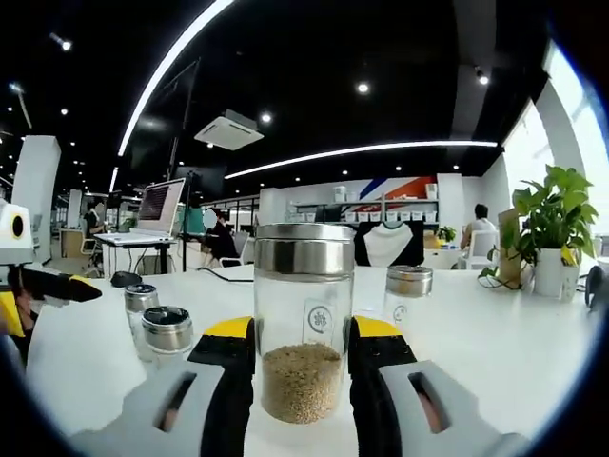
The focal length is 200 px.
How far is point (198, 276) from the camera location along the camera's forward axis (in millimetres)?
606

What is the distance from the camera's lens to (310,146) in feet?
13.69

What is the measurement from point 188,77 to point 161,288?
29.38 inches

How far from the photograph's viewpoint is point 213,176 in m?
1.86

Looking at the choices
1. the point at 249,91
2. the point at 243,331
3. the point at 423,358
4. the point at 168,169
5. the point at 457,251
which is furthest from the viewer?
the point at 249,91

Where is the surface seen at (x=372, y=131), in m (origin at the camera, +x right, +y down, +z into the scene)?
(1.336, -1.849, 3.382)

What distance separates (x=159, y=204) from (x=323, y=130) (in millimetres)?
3478

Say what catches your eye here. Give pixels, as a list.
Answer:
- potted plant (545, 228)
- table (495, 352)
- glass seasoning bottle (304, 314)

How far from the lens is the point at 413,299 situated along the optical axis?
0.556 ft

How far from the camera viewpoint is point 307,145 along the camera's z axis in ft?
13.48

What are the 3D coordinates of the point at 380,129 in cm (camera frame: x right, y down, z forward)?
(144.9, -186.0, 324.6)

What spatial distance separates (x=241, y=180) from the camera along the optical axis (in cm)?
564.4

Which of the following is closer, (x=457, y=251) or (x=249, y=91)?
(x=457, y=251)

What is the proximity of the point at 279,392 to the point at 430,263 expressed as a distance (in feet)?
8.57

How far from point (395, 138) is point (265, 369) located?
14.265ft

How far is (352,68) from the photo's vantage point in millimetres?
1859

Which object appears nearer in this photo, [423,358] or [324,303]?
[324,303]

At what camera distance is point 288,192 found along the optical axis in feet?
18.99
